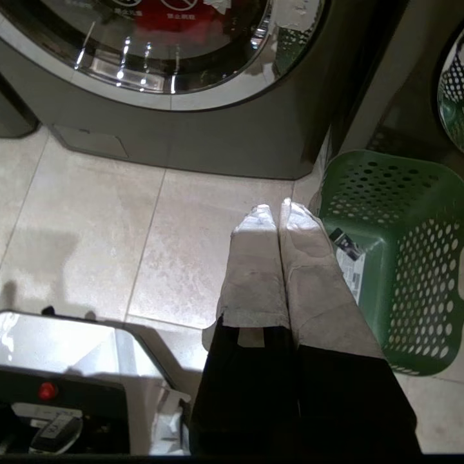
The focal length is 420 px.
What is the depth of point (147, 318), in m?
0.985
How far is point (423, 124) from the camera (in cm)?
70.9
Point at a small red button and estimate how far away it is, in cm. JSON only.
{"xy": [47, 392], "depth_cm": 69.4}
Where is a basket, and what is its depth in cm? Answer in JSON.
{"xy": [396, 202], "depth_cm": 90.5}
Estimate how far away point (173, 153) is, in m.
1.009
